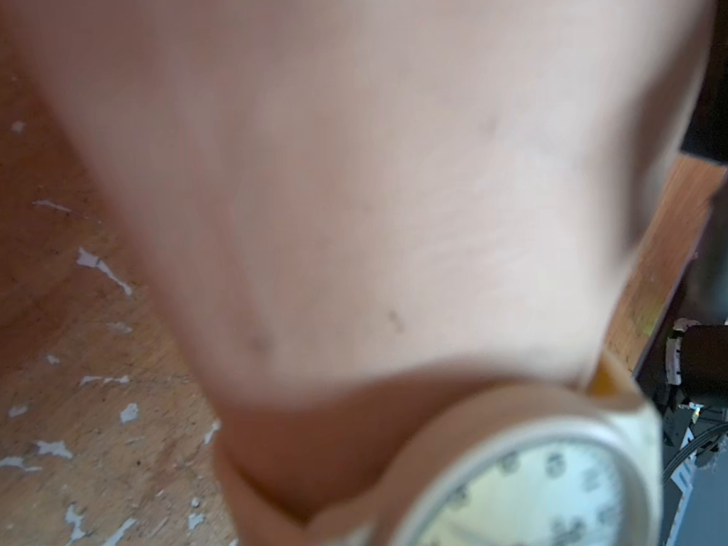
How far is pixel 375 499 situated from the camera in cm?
5.9

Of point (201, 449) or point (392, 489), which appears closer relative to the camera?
point (392, 489)

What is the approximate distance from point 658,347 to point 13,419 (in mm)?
396

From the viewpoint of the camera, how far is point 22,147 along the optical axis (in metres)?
0.170

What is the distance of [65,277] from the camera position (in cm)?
17.1

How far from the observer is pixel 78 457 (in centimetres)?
16.8

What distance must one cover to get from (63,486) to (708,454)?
1.510 ft

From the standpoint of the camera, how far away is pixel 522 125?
0.150 feet

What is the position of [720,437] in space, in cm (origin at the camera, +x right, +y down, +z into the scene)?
(33.9, 14.7, 34.7)

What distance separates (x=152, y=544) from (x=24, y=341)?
80mm

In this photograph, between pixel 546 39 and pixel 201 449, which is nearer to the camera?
pixel 546 39

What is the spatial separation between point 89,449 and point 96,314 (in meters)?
0.044

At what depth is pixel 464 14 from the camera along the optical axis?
0.142 feet

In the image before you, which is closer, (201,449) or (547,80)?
(547,80)

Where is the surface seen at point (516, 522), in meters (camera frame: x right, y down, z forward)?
(0.022, 0.034, 0.058)

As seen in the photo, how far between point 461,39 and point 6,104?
0.182 meters

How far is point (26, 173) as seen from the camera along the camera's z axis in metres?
0.169

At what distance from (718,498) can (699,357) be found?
0.150 meters

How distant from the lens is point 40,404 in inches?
6.50

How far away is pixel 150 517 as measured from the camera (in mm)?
174

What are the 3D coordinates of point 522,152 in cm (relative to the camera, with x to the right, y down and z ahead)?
(1.9, -1.3, 4.7)
